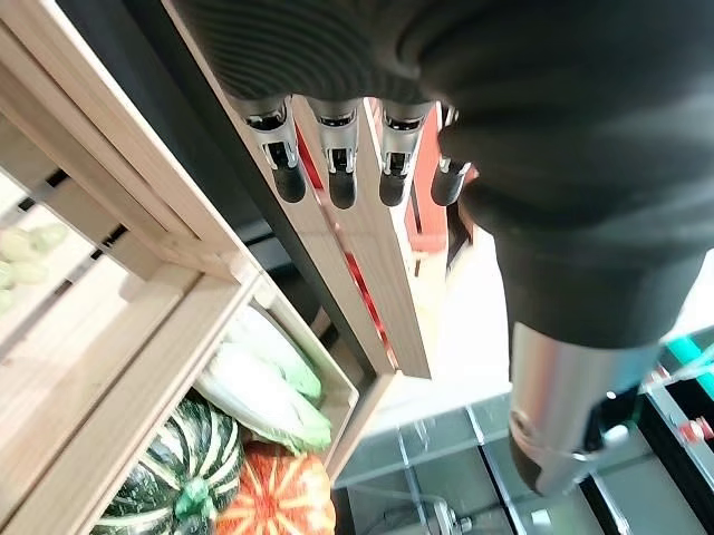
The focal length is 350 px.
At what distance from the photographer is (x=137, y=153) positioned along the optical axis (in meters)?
0.295

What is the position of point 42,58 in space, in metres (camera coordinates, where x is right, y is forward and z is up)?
(-0.225, 0.243, 0.161)

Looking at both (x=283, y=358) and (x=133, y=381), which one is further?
(x=283, y=358)

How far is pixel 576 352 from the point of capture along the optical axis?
67mm

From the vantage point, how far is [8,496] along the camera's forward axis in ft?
0.990

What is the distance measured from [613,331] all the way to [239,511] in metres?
0.576

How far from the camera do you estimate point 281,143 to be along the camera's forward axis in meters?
0.132

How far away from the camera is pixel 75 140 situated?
322mm

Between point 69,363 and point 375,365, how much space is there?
0.495 metres

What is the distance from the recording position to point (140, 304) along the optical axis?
41.1 centimetres

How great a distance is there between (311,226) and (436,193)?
0.809 ft

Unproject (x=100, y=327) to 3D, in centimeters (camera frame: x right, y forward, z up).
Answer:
(-29.4, 39.3, -4.3)

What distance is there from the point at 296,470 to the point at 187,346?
0.317 metres

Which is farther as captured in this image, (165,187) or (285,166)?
(165,187)

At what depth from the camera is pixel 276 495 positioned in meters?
0.536

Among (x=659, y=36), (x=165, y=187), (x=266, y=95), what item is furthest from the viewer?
(x=165, y=187)

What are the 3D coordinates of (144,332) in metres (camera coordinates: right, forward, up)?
(-0.241, 0.385, -0.049)

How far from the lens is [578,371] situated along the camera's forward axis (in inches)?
2.74

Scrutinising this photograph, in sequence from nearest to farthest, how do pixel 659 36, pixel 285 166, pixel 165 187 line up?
pixel 659 36 < pixel 285 166 < pixel 165 187

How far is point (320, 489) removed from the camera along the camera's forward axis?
58.0 cm

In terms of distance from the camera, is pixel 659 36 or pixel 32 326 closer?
pixel 659 36

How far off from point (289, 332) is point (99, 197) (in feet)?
0.910

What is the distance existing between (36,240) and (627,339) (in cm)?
44.0
